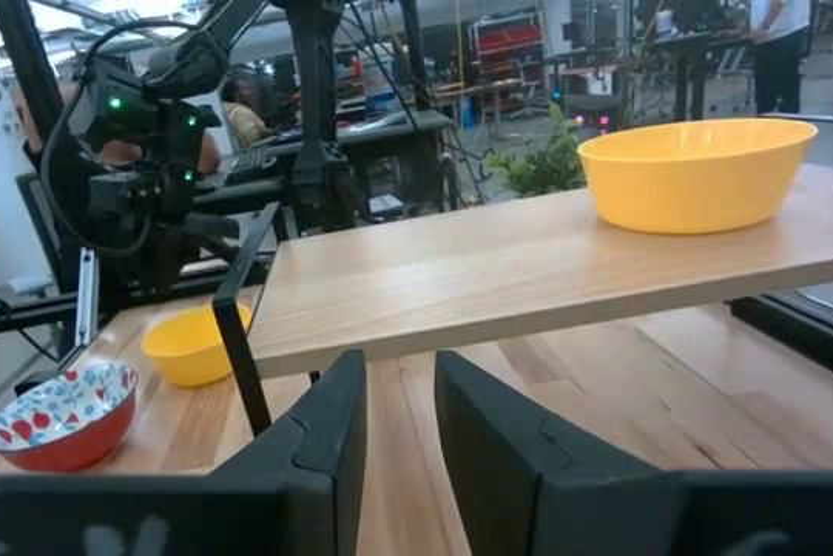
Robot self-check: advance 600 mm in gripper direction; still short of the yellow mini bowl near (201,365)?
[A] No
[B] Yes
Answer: A
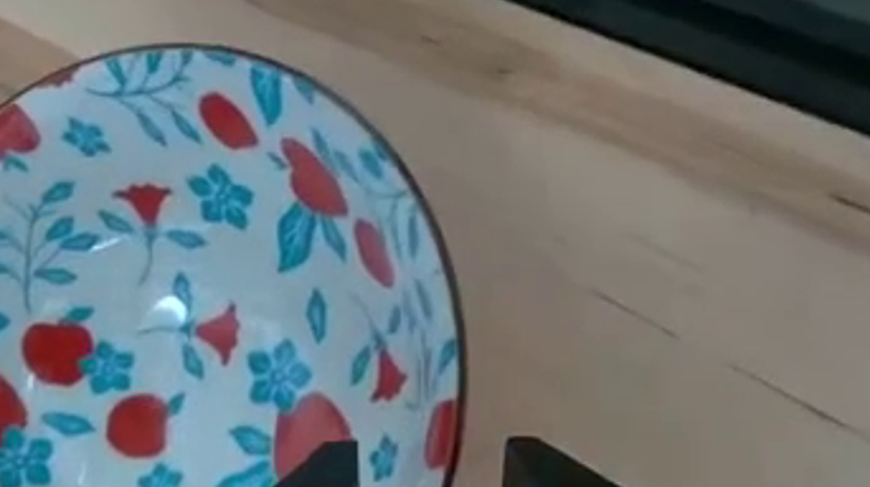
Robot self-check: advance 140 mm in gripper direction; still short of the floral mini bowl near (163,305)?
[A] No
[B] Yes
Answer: A
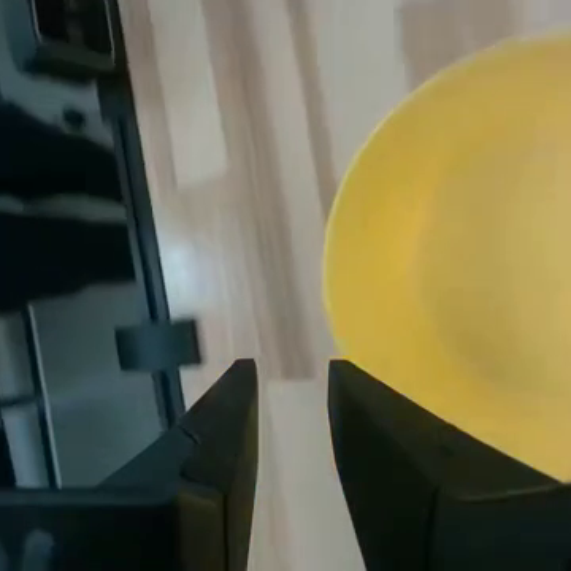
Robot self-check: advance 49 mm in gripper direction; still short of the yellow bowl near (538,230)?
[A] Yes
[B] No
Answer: A
